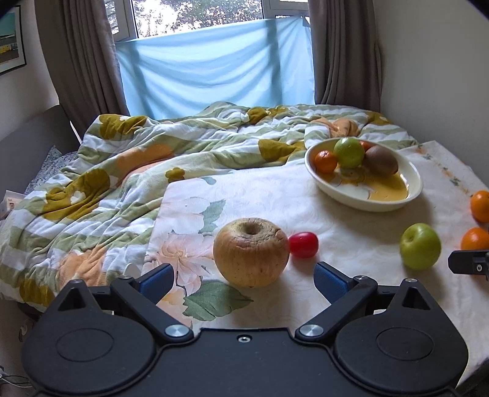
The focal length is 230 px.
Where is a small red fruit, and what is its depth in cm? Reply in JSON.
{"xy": [303, 244], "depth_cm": 22.8}
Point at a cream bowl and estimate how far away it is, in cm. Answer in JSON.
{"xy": [416, 186], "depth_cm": 26.7}
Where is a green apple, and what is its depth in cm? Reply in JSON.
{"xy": [420, 245], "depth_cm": 17.9}
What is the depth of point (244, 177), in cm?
37.0
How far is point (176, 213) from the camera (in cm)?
31.8
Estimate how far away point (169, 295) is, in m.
0.22
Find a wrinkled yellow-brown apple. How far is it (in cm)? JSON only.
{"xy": [251, 252], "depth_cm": 18.4}
